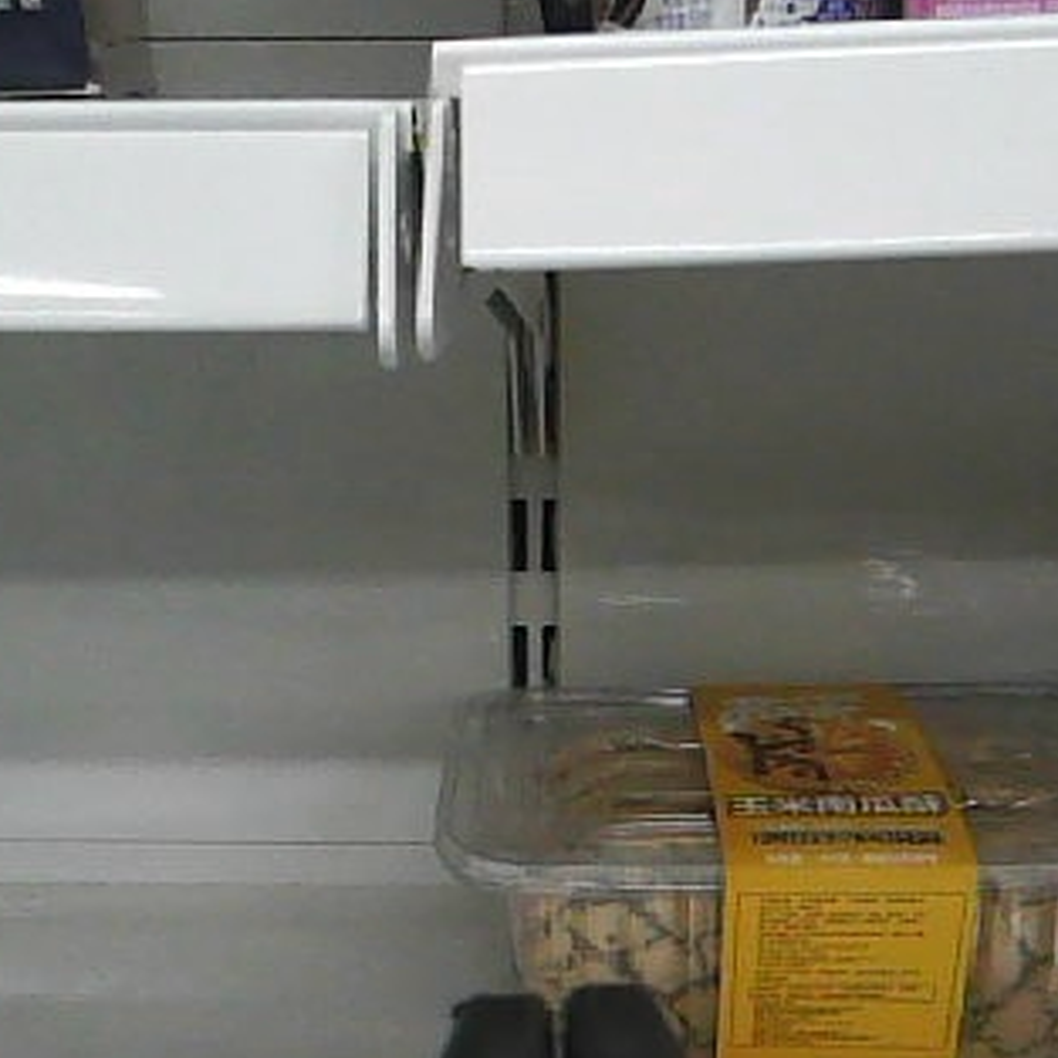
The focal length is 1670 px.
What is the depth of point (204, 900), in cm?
65.8
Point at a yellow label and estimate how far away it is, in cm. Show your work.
Pixel: (839, 816)
Opposite edges: (723, 893), (976, 877)
Size in the image = √((976 - 723)² + (893 - 877)²) = 254 px
Actual size ≈ 7.1 cm
Distance from the camera = focal length × actual size / size in the image = 1670 × 7.1 / 254 = 46.7 cm
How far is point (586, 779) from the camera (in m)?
0.539
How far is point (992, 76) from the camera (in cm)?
22.1
